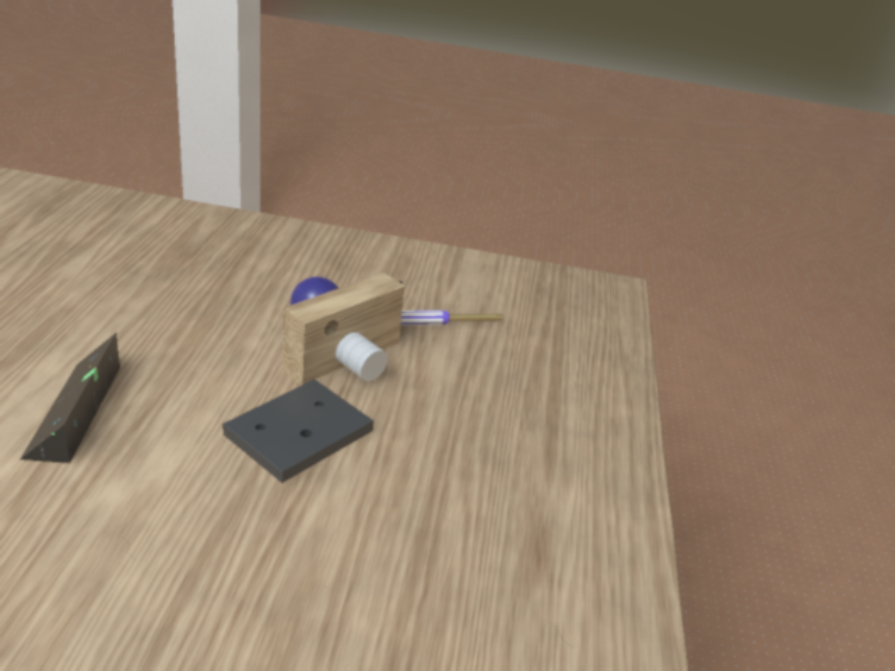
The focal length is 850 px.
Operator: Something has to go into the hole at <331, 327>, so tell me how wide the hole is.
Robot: 20 mm
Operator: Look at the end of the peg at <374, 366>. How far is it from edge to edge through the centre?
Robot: 40 mm
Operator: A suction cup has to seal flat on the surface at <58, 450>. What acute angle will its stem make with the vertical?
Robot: 90°
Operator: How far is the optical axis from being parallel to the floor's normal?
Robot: 57°
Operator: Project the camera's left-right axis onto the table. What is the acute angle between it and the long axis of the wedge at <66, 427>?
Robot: 89°
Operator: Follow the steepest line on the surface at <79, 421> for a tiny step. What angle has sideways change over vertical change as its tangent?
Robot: 0°
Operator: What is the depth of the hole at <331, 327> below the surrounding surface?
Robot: 13 mm
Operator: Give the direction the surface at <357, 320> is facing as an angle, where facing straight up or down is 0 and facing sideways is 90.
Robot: 90°
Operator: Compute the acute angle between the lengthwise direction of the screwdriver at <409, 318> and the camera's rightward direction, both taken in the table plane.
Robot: 12°
